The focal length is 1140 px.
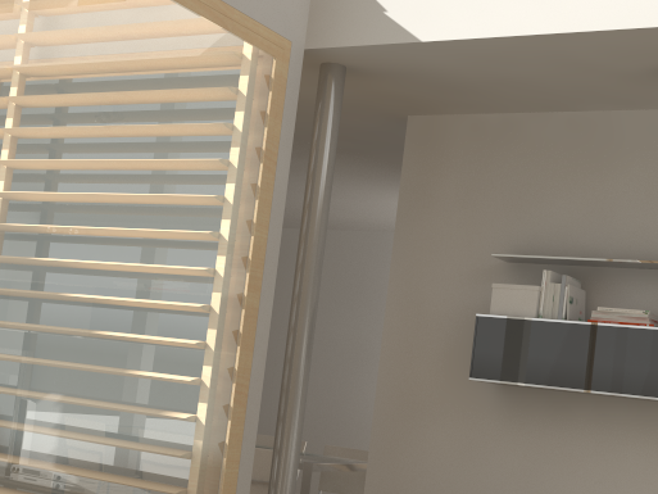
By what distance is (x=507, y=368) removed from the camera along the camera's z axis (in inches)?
204

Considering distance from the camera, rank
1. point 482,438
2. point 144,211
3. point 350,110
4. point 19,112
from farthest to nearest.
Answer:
point 350,110, point 482,438, point 144,211, point 19,112

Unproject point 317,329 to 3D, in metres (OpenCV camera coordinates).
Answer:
(-0.11, 0.77, 10.57)

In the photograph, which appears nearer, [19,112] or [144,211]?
[19,112]

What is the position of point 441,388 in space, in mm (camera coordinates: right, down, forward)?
(565, 706, 5655)

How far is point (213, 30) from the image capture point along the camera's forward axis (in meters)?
4.52

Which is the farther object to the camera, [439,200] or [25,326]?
[439,200]

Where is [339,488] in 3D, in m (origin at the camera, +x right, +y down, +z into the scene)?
(0.08, 1.77, 8.27)

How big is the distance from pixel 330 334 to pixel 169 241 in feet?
20.5

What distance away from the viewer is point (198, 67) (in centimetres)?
445

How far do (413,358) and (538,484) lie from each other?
90 cm

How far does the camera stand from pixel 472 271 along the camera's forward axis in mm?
5677

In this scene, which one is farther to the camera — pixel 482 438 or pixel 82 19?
pixel 482 438

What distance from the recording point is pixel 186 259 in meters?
4.42

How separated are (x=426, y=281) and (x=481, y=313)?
354 mm

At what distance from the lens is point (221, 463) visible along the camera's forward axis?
4.66m

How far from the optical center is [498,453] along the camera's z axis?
544 cm

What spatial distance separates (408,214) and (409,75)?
2.96ft

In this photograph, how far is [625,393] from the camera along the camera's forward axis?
487 cm

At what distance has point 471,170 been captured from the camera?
5775 millimetres

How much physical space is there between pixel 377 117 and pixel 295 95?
1.19 metres

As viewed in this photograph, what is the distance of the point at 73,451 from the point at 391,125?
117 inches

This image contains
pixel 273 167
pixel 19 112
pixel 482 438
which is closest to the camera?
pixel 19 112
